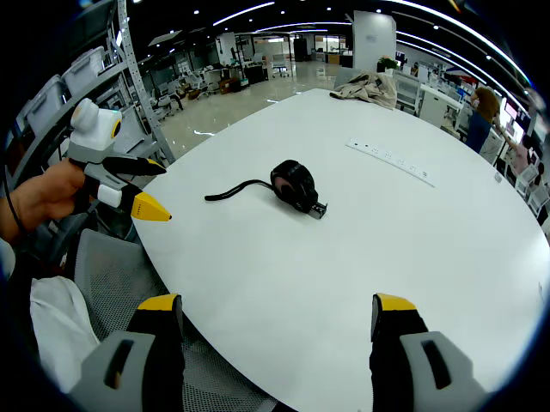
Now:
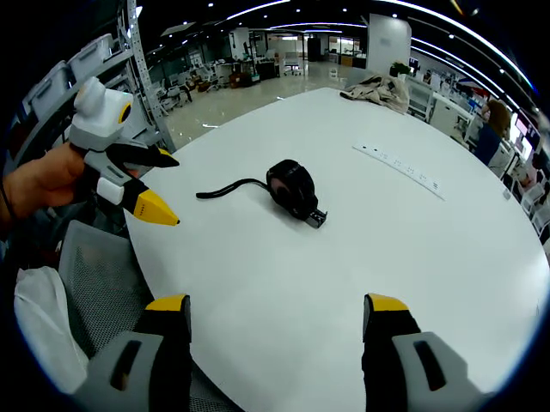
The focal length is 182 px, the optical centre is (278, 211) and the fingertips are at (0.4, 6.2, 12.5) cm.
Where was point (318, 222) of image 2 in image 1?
[320, 213]
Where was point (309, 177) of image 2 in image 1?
[309, 174]
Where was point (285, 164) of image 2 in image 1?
[287, 164]
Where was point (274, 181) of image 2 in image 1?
[278, 180]
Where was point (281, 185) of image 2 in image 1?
[285, 183]
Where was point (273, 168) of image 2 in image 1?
[276, 168]
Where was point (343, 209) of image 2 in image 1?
[341, 202]
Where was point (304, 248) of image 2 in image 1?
[307, 241]
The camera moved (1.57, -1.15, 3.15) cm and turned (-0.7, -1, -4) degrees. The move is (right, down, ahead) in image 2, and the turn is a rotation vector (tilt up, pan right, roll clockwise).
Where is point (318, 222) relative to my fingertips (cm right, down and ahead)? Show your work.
Same point in image 1: (320, 213)
Lens distortion: small
Without the rotation = (320, 213) rotated by (0.7, 1, 4) degrees = (323, 214)
Parallax in y = 214 - 222 = -8 px, too small to triangulate
Depth ≈ 29.3 cm
Right of the camera = (x - centre x) * depth / focal length = (318 - 278) * 29.3 / 182 = 6.4 cm
Down from the camera = (y - centre y) * depth / focal length = (222 - 211) * 29.3 / 182 = 1.8 cm
Offset = (right, down, depth) - fingertips = (6.4, 1.8, 29.3) - (0.4, 6.2, 12.5) = (6.0, -4.4, 16.8) cm
Is that point where the fingertips would close? no
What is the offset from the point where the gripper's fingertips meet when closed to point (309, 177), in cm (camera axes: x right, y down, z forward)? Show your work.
Same point in image 1: (309, 174)
Lens distortion: small
Without the rotation = (309, 174) rotated by (0.7, 1, 4) degrees = (315, 174)
Parallax in x = 315 - 309 = 6 px, too small to triangulate
Depth ≈ 27.6 cm
Right of the camera ≈ 4.9 cm
Down from the camera ≈ -5.4 cm
Offset = (right, down, depth) - fingertips = (4.9, -5.4, 27.6) - (0.4, 6.2, 12.5) = (4.5, -11.6, 15.1) cm
Is that point where the fingertips would close? no
